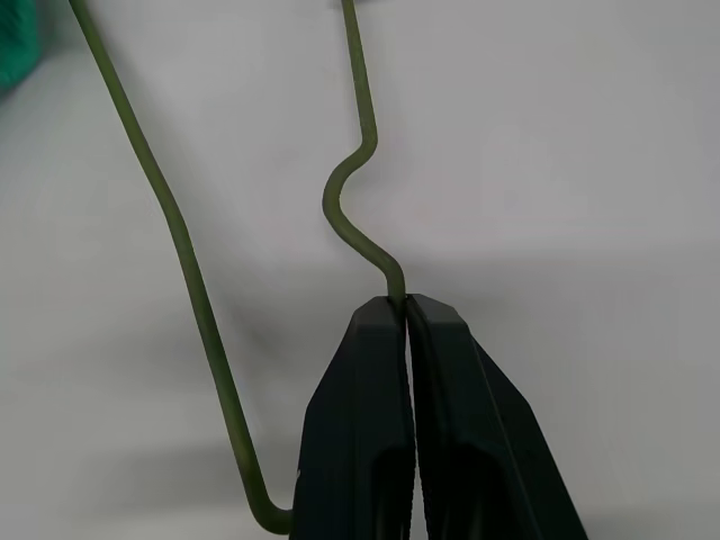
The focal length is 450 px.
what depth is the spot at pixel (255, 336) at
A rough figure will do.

Approx. 13 centimetres

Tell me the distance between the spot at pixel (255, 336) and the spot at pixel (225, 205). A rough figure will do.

Approx. 4 centimetres

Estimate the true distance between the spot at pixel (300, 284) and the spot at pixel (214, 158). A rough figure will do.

Approx. 5 centimetres

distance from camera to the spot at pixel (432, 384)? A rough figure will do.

Approx. 7 centimetres

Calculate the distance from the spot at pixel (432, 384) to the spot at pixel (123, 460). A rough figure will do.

Approx. 10 centimetres

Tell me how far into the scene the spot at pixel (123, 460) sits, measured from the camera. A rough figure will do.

Approx. 12 centimetres

